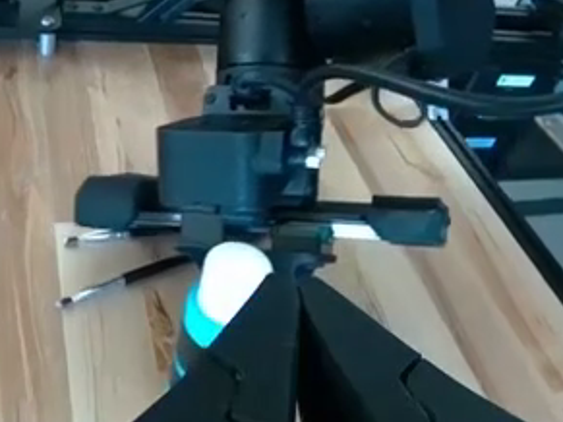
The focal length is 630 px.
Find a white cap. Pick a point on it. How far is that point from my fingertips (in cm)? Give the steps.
Where the fingertips would meet: pixel (296, 315), depth ≈ 11.0 cm
White cap: pixel (237, 270), depth ≈ 26.9 cm
Forward = object depth − fingertip depth = 26.9 − 11.0 = 15.9 cm
Right of the fingertips ≈ -1.1 cm
Down from the fingertips ≈ 0.8 cm
Distance = √(forward² + right² + down²) = √(15.9² + (-1.1)² + 0.8²) = 16.0 cm
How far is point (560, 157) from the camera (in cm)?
214.7
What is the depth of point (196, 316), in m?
0.27
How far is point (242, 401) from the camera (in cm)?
6.4
